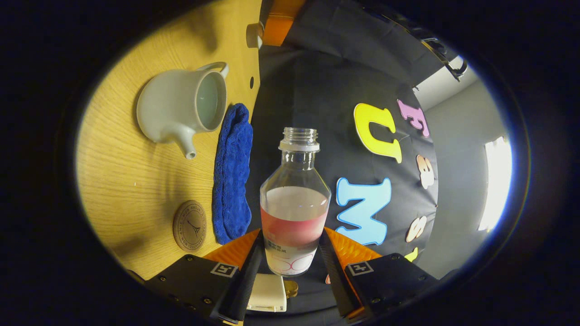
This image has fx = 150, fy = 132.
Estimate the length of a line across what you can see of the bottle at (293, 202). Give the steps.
Real size ≈ 5.2 cm
Edges: (260, 202), (329, 202)
Size in pixels = 329 - 260 = 69 px
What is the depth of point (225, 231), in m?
0.236
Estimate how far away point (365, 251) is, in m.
0.082
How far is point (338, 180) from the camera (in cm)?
54.3
